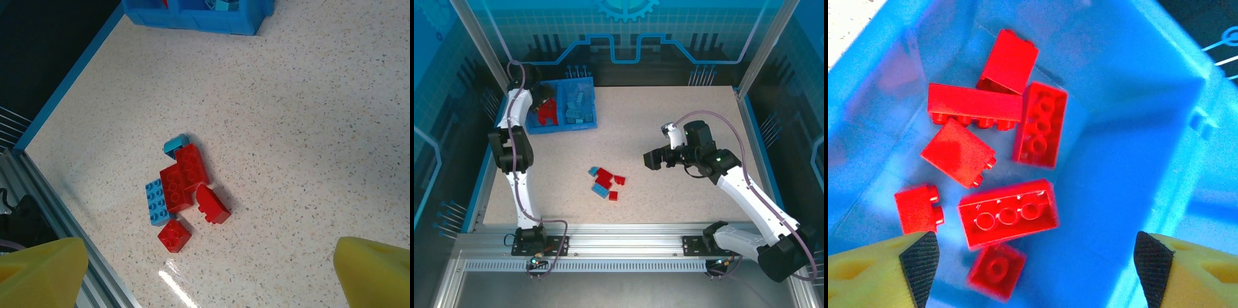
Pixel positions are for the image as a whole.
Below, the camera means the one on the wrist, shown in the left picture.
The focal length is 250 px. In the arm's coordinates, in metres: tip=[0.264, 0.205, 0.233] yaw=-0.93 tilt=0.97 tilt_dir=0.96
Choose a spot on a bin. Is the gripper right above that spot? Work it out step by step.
Bin: at (198, 16)
Spot straight below the gripper: (292, 265)
Error right in the picture ≈ -0.087 m
Error up in the picture ≈ 0.385 m
Picture right, in the arm's axes = (cos(yaw), sin(yaw)) = (cos(-0.93), sin(-0.93)) = (0.598, -0.802)
Picture up, in the arm's axes = (-sin(yaw), cos(yaw)) = (0.802, 0.598)
Move = error right * picture right + error up * picture up = -0.087 * (0.598, -0.802) + 0.385 * (0.802, 0.598) = (0.257, 0.300) m
Target = tip + move = (0.264, 0.205) + (0.257, 0.300) = (0.521, 0.505) m
Distance to move = sqrt(0.257^2 + 0.300^2) = 0.395 m
Lined up (within 0.02 m)? 0.395 >= 0.02, so no
